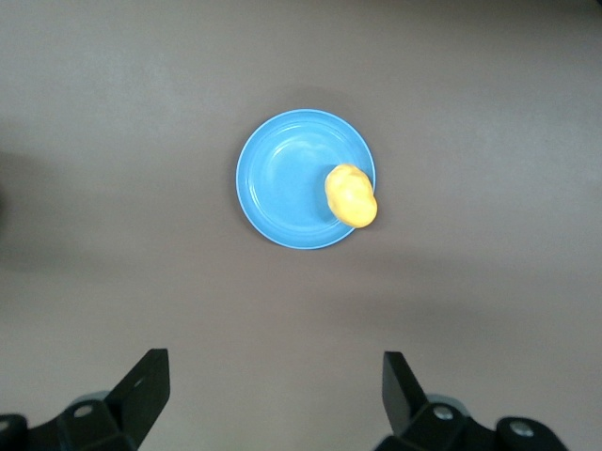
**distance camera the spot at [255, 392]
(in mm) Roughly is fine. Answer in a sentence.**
Relative to the camera, the spot at [255, 392] sits at a depth of 597mm.

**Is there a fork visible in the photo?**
No, there is no fork visible in the photo.

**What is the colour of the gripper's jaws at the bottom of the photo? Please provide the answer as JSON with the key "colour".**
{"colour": "black"}

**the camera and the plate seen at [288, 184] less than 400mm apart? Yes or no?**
no

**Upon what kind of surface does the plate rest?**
A plain, greyish surface

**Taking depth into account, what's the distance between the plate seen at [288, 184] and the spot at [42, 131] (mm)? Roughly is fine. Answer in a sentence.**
A string stretched from the plate seen at [288, 184] to the spot at [42, 131] would measure 362mm.

